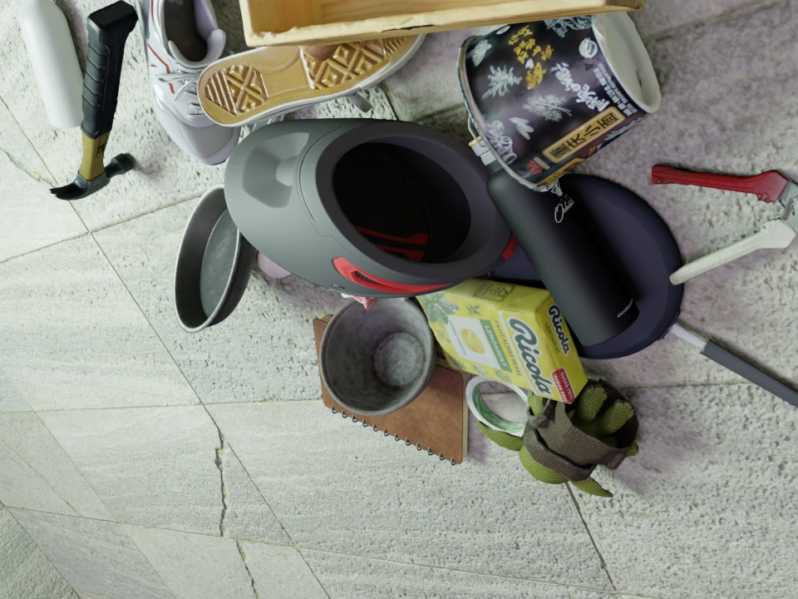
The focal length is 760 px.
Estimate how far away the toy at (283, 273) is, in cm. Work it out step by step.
Edge pixels: (257, 261), (371, 306)
True size ≈ 13.7 cm
Size in the image = √((371 - 257)² + (306 - 261)²) = 123 px
Distance = focal length · true size / size in the image = 760 · 13.7 / 123 = 84.7 cm
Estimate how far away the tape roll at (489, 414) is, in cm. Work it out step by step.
Edge pixels: (465, 394), (527, 410)
True size ≈ 7.6 cm
Size in the image = √((527 - 465)² + (410 - 394)²) = 64 px
Distance = focal length · true size / size in the image = 760 · 7.6 / 64 = 90.2 cm
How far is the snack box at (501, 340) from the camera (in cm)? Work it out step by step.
Edge pixels: (416, 298), (577, 351)
True size ≈ 17.7 cm
Size in the image = √((577 - 416)² + (351 - 298)²) = 169 px
Distance = focal length · true size / size in the image = 760 · 17.7 / 169 = 79.6 cm
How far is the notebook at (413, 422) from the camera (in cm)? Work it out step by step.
Edge pixels: (312, 320), (462, 462)
True size ≈ 26.8 cm
Size in the image = √((462 - 312)² + (462 - 320)²) = 207 px
Distance = focal length · true size / size in the image = 760 · 26.8 / 207 = 98.4 cm
